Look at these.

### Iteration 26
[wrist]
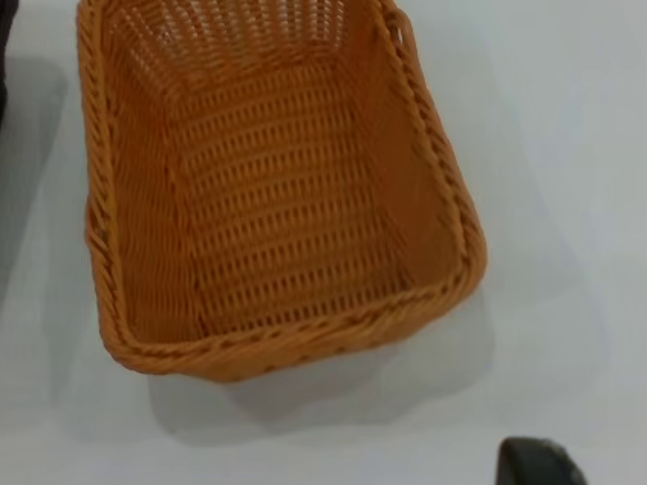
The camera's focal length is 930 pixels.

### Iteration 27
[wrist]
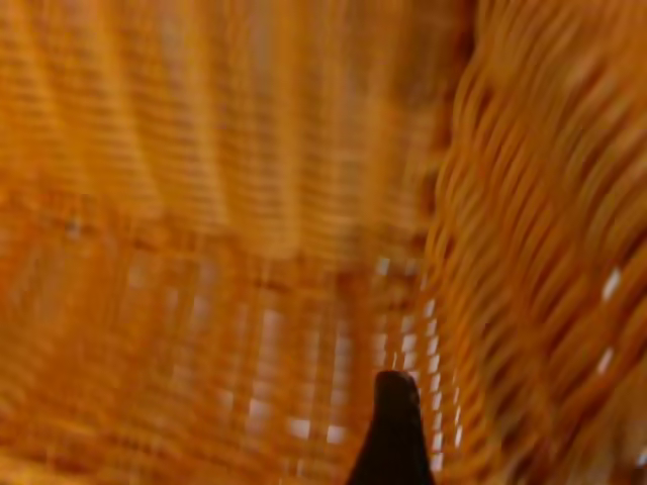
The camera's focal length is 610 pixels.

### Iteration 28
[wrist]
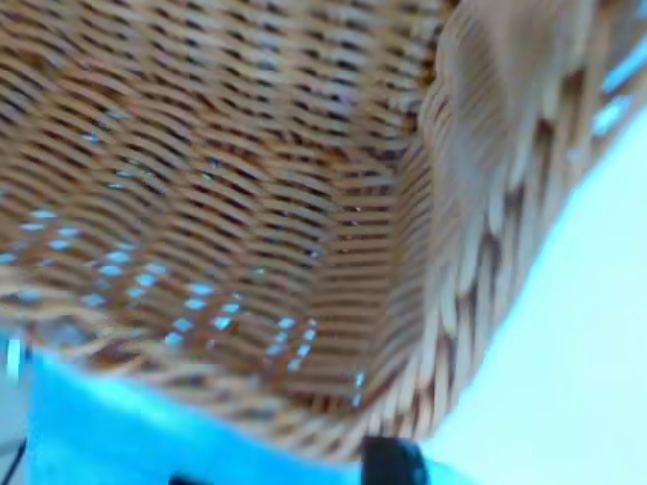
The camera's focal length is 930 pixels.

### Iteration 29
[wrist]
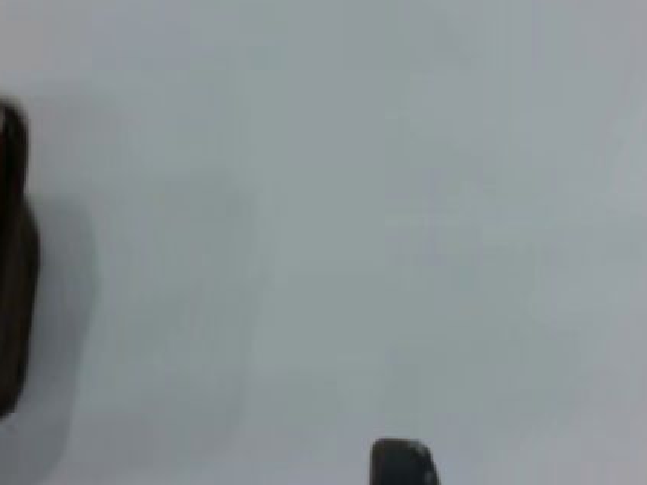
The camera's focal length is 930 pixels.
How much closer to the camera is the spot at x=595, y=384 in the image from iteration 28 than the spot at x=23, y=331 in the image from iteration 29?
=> 14.3cm
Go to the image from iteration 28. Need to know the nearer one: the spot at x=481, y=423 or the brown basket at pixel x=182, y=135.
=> the brown basket at pixel x=182, y=135
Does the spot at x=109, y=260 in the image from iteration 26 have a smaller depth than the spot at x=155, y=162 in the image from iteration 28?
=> no
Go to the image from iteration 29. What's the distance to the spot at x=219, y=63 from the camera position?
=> 63.2cm
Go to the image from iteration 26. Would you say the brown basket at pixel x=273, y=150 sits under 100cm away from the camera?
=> yes
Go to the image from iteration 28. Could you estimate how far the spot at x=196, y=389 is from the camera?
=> 26.7cm
